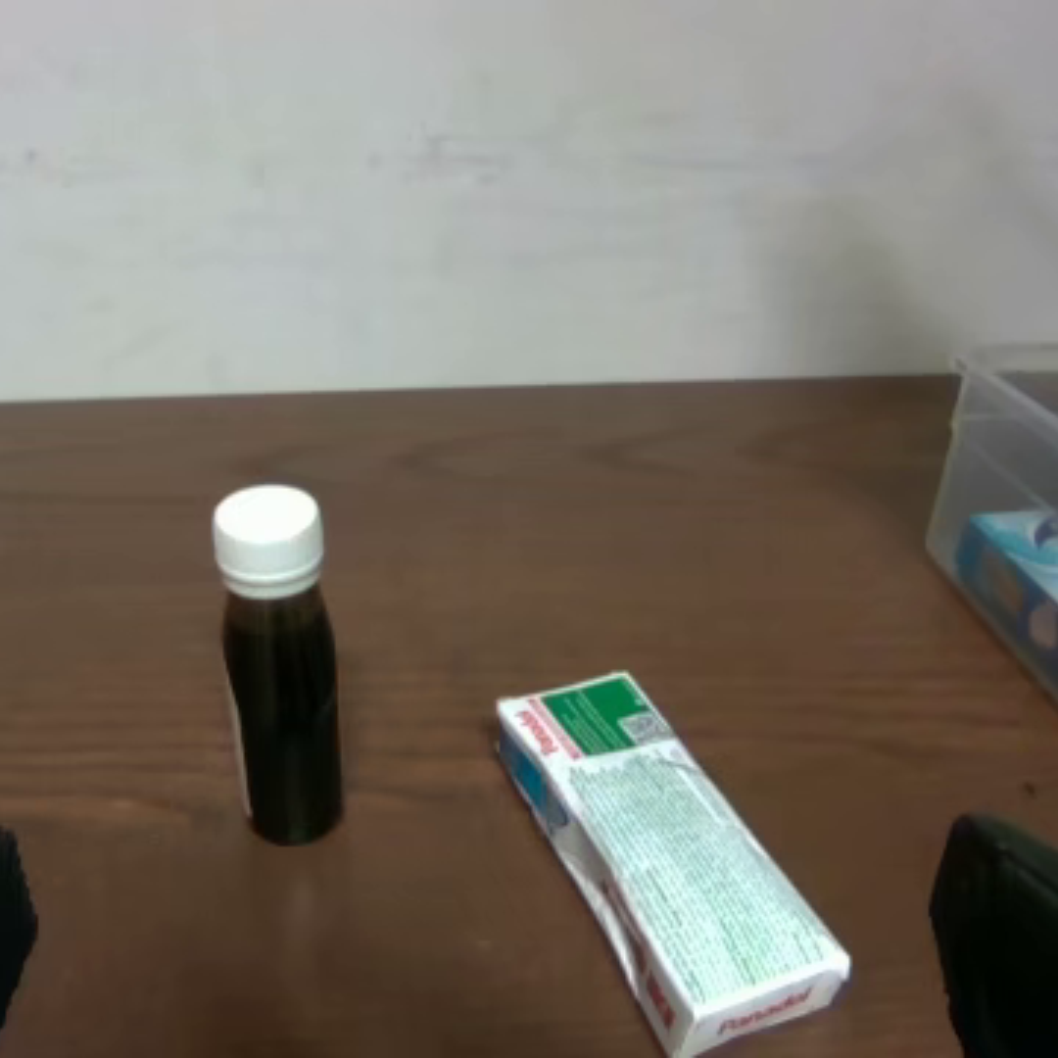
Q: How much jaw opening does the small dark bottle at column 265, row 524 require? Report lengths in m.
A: approximately 0.030 m
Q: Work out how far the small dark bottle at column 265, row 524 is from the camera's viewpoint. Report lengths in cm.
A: approximately 25.8 cm
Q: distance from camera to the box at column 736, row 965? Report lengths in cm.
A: approximately 24.0 cm
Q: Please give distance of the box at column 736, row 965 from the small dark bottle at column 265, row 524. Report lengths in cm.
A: approximately 16.6 cm
